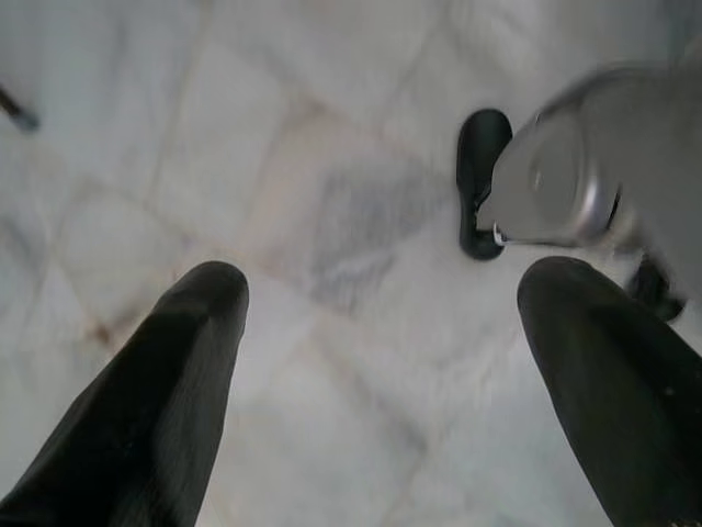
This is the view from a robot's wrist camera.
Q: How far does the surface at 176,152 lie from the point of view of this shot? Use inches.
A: About 23.9 in from the camera.
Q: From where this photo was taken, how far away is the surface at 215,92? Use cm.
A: The surface at 215,92 sits about 58.4 cm away.
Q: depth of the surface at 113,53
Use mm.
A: Depth: 583 mm.
